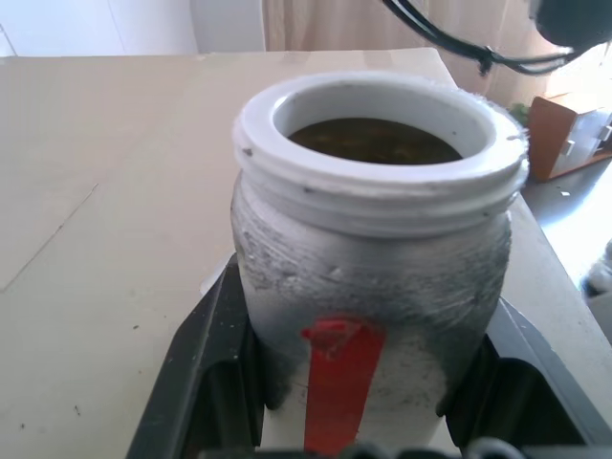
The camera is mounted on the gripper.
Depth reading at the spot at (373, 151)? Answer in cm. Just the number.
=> 7.0
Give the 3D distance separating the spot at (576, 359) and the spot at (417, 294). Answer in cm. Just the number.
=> 14.5
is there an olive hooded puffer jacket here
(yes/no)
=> no
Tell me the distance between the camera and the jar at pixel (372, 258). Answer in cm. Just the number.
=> 5.2
